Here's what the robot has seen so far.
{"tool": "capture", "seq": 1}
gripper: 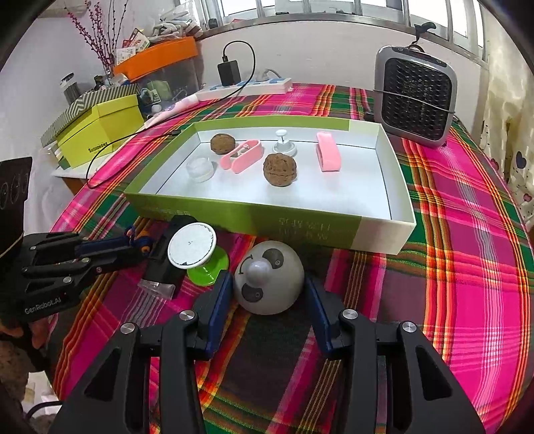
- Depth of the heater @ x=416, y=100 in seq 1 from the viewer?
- approx. 16.7 centimeters
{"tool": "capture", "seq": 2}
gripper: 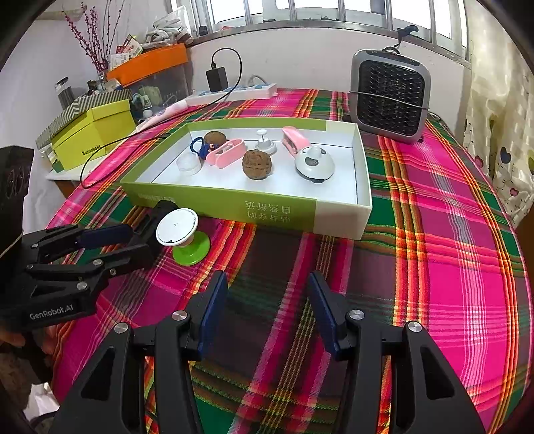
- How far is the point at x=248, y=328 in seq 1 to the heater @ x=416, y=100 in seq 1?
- approx. 29.7 centimeters
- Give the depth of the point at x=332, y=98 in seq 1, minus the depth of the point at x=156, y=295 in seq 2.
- 21.1 centimeters
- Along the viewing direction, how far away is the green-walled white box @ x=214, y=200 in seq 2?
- approx. 15.4 centimeters
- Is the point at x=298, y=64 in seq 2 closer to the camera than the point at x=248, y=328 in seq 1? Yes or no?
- no
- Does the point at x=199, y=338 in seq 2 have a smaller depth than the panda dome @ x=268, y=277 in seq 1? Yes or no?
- yes
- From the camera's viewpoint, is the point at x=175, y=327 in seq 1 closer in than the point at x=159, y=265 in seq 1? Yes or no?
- yes
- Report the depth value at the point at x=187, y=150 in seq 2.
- approx. 27.6 centimeters
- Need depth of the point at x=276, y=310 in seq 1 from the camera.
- approx. 11.0 centimeters
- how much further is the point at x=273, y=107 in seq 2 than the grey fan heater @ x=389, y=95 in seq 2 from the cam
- approx. 16.9 centimeters
